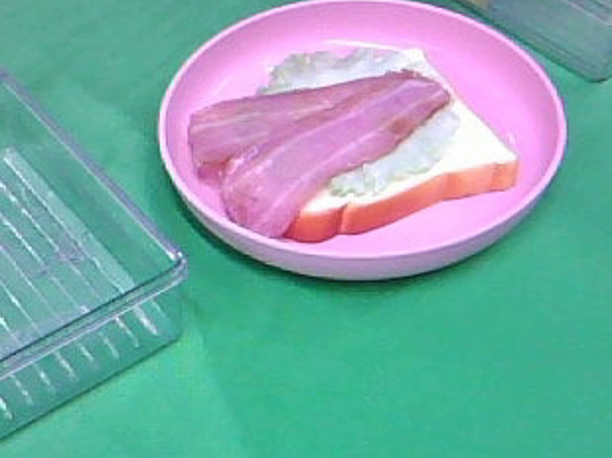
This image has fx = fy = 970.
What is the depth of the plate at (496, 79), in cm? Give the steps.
Actual size: about 20.8 cm
Edge pixels: (158, 138), (565, 138)
Size in pixels = 565 - 158 = 407 px
Depth = focal length * actual size / size in pixels = 970 * 20.8 / 407 = 49.6 cm
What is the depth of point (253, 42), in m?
0.56
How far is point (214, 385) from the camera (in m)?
0.44
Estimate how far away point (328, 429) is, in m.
0.43
